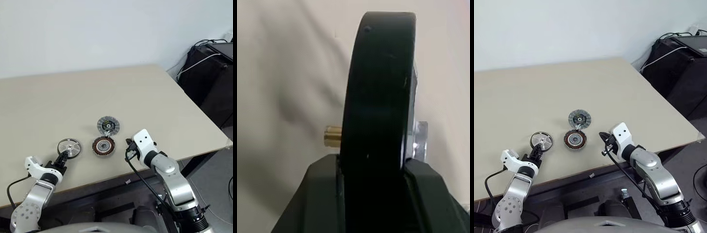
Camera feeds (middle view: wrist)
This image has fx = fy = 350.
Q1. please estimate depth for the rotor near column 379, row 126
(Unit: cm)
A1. Approx. 8.2 cm

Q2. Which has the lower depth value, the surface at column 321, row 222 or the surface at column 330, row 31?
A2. The surface at column 321, row 222

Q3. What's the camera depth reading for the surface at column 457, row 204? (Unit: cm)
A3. Approx. 7.1 cm

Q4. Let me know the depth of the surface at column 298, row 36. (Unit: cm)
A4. Approx. 14.8 cm

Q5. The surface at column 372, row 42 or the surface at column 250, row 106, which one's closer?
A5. The surface at column 372, row 42

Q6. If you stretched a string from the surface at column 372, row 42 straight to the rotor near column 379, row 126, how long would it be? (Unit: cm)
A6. Approx. 2.4 cm

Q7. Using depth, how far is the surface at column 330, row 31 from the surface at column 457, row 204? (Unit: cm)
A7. Approx. 12.0 cm

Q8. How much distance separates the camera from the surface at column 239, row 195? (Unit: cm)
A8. Approx. 10.3 cm

